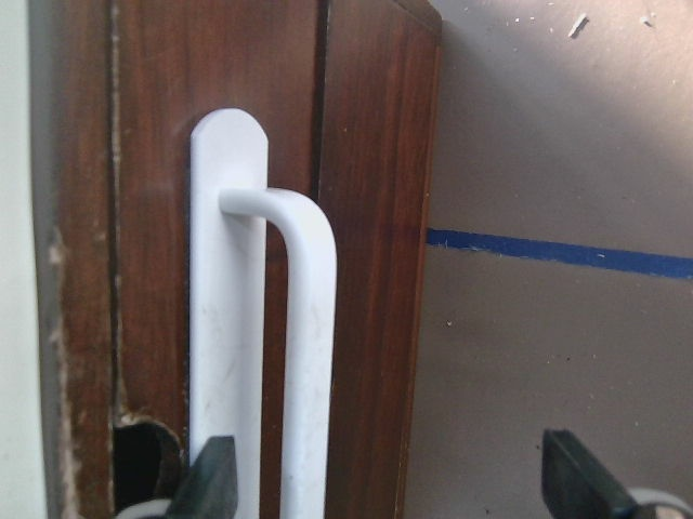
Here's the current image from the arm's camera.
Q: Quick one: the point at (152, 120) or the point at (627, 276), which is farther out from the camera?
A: The point at (627, 276).
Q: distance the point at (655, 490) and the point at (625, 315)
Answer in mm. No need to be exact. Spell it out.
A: Eighty-five millimetres.
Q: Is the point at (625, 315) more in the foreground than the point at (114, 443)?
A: No.
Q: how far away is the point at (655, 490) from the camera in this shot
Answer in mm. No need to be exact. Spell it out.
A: Two hundred thirty-seven millimetres.
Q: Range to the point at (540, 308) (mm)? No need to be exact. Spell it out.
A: Two hundred fifty-seven millimetres.
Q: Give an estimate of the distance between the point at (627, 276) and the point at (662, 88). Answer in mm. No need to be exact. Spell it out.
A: Eighty-five millimetres.
